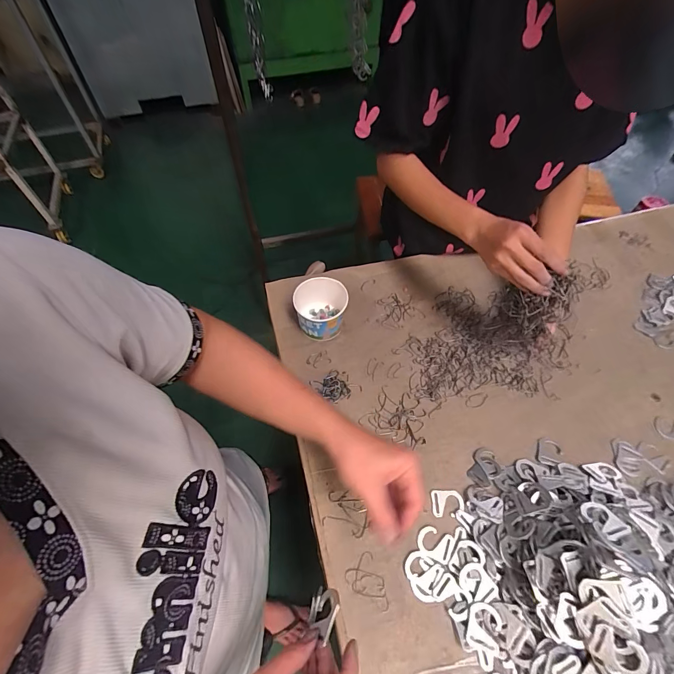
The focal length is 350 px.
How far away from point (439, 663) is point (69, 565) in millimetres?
409

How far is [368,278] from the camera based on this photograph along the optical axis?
2.358 ft

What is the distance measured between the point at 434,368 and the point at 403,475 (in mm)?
297

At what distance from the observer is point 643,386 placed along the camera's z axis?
596mm

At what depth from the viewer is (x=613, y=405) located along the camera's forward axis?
0.58 m

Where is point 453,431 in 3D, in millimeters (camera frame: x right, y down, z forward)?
(182, 148, 550)

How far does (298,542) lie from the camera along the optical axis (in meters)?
1.08

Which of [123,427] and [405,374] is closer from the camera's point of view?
[123,427]

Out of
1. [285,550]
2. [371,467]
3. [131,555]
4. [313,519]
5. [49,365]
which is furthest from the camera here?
[285,550]

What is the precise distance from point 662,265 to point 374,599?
86.4cm

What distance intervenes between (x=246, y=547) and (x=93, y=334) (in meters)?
0.27

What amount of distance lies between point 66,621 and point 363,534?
0.34 meters

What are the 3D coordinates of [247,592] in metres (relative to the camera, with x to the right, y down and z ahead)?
(-0.090, 0.257, 0.356)

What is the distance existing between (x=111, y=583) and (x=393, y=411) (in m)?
0.42

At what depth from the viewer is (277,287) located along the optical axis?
0.69m

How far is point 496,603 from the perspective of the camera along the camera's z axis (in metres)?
0.41

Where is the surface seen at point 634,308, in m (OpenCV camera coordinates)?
(0.579, -0.055, 0.686)

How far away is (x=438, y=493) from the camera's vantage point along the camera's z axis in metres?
0.50

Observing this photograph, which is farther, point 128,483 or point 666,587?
point 666,587

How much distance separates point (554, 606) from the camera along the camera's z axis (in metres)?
0.39

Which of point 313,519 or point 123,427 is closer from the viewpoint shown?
point 123,427

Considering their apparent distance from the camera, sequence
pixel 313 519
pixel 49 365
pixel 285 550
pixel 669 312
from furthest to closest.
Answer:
pixel 285 550 → pixel 669 312 → pixel 313 519 → pixel 49 365

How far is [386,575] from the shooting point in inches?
17.39
